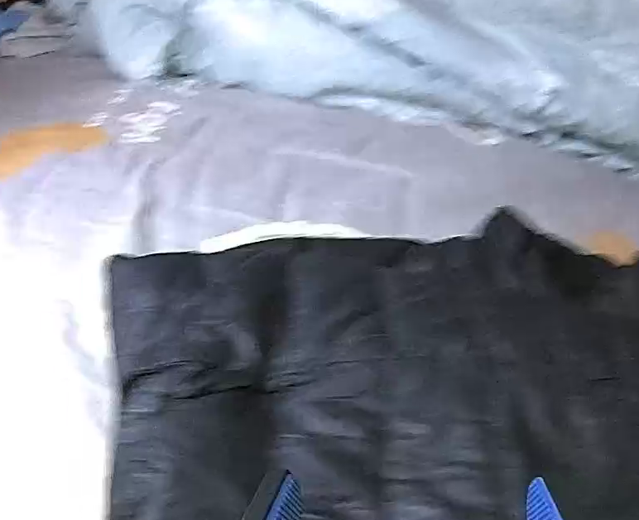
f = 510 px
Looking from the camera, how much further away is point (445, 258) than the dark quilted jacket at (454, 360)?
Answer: 95 millimeters.
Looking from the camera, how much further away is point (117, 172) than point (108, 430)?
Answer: 184 millimeters.
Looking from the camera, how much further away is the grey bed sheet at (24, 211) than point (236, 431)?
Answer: 149 millimeters.
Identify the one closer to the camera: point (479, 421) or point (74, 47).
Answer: Point (479, 421).
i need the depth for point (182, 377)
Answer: 193 millimeters.
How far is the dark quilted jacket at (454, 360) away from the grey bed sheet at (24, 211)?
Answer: 313 millimeters.
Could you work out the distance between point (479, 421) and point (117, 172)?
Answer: 335 millimeters.
